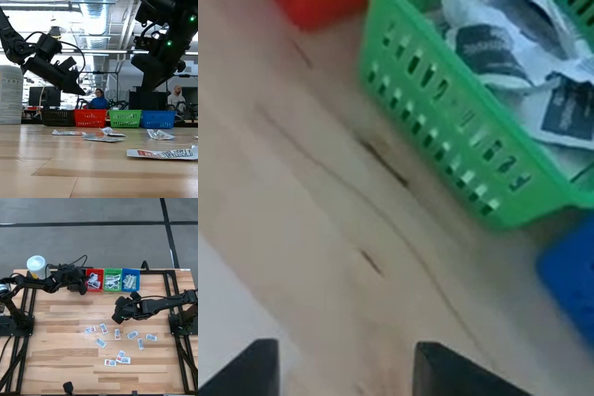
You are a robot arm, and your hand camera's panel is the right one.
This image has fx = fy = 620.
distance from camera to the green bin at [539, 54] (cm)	27.2
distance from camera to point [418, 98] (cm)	24.3
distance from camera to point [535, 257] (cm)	26.7
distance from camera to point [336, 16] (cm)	26.8
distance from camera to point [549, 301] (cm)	26.0
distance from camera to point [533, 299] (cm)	25.7
